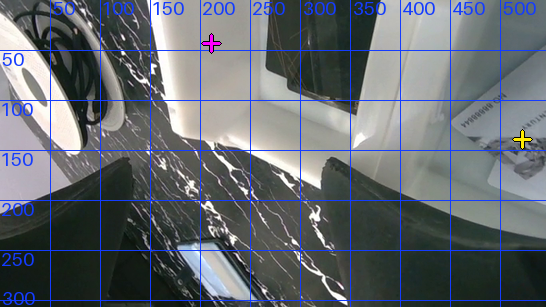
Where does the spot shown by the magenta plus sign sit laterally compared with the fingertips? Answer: My estimate is 0.8 cm left.
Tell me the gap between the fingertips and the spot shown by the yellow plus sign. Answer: I estimate 13.6 cm.
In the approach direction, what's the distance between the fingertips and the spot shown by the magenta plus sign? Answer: 8.2 cm in the pointing direction.
